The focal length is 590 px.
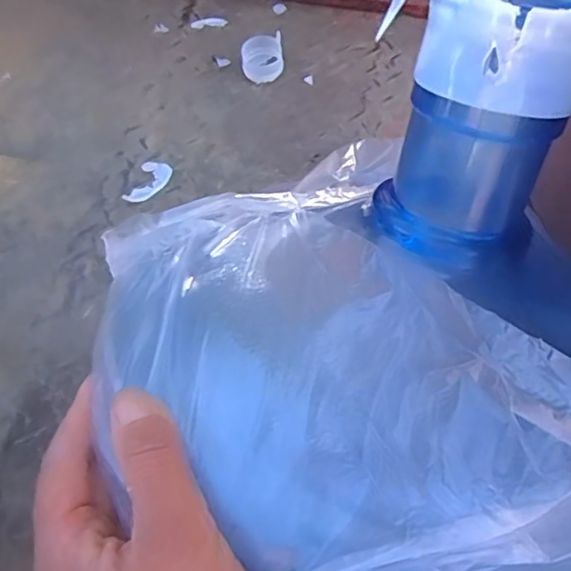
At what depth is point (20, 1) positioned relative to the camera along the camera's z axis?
2.897 ft

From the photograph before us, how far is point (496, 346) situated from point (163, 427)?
0.327 ft

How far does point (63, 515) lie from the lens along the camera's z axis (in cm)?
18.5

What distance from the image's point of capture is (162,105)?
80.0 cm

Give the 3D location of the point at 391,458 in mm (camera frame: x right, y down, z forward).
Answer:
(29, 47, 160)

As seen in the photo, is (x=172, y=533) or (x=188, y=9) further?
(x=188, y=9)

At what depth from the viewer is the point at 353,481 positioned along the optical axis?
164 millimetres

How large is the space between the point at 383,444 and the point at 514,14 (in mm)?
127

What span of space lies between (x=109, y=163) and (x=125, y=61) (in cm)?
18.3

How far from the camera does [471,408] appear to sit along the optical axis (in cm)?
15.0

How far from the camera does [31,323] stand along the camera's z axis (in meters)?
0.656

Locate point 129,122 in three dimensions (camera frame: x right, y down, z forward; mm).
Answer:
(-208, -218, 784)

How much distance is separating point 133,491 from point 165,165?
63.3 centimetres

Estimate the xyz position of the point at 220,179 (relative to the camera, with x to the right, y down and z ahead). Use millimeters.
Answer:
(-82, -135, 746)

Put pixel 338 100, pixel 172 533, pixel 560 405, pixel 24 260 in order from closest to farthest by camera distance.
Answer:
pixel 560 405, pixel 172 533, pixel 24 260, pixel 338 100

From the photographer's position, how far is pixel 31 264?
2.277 feet

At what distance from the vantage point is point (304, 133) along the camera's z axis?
0.781 m

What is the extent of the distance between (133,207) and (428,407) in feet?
2.055

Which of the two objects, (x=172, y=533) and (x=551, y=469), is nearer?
(x=551, y=469)

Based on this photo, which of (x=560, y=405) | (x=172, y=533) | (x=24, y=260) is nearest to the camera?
(x=560, y=405)

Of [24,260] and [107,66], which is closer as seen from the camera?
[24,260]

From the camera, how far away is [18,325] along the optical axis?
0.654m

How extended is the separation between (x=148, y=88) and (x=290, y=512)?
0.752m
